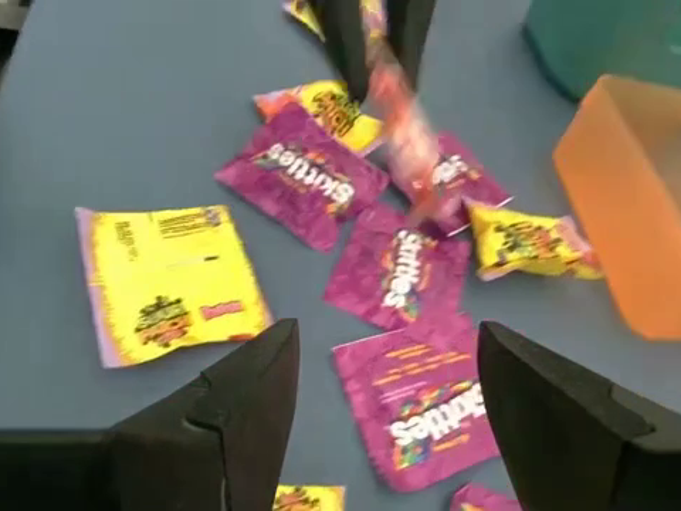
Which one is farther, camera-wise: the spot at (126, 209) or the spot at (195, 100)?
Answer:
That's the spot at (195, 100).
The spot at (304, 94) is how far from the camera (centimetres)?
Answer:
The spot at (304, 94) sits about 31 cm away.
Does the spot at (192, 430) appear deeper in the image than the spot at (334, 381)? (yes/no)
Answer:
no
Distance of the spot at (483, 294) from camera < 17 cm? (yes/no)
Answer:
no
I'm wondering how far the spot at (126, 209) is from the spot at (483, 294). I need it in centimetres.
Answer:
Just about 20 cm.
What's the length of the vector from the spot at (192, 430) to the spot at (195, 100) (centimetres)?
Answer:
It's about 28 cm.
